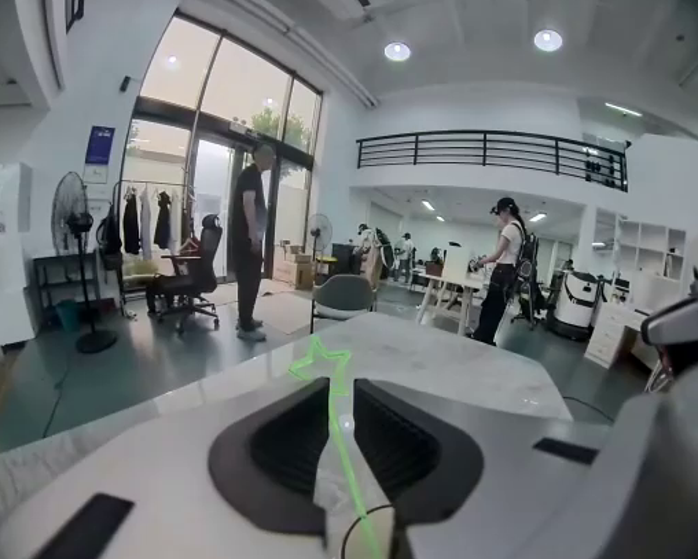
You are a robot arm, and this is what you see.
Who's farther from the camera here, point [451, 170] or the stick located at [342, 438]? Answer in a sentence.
That would be point [451, 170].
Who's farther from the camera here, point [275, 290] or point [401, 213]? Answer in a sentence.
That would be point [401, 213].
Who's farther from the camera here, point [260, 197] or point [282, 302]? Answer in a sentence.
That would be point [282, 302].
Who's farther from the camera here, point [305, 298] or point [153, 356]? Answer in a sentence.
That would be point [305, 298].
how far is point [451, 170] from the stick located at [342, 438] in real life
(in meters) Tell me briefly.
About 4.78 m apart.
